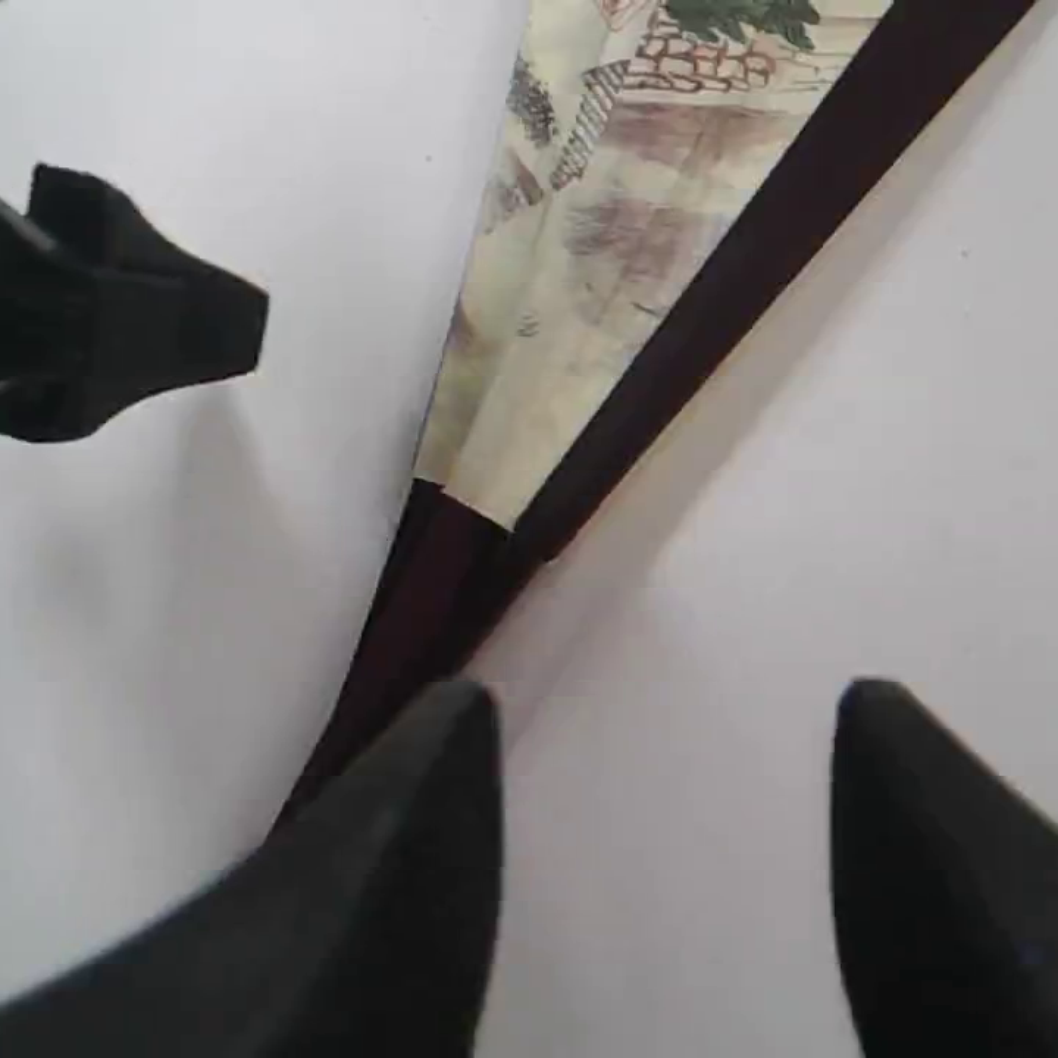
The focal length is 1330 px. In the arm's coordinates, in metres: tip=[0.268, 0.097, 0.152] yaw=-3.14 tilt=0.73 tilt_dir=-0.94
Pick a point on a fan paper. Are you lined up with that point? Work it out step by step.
Fan paper: pixel (601, 250)
Spot straight below the gripper: (1042, 775)
Gap right in the image ~ -0.096 m
Gap up in the image ~ 0.123 m
Image right, in the arm's axes = (cos(yaw), sin(yaw)) = (cos(-3.14), sin(-3.14)) = (-1.000, -0.002)
Image up, in the arm's axes = (-sin(yaw), cos(yaw)) = (0.002, -1.000)
Move = gap right * image right + gap up * image up = -0.096 * (-1.000, -0.002) + 0.123 * (0.002, -1.000) = (0.096, -0.123) m
Target = tip + move = (0.268, 0.097) + (0.096, -0.123) = (0.364, -0.026) m
Length of the move = sqrt(0.096**2 + (-0.123)**2) = 0.156 m
Lined up (within 0.02 m)? 0.156 >= 0.02, so no
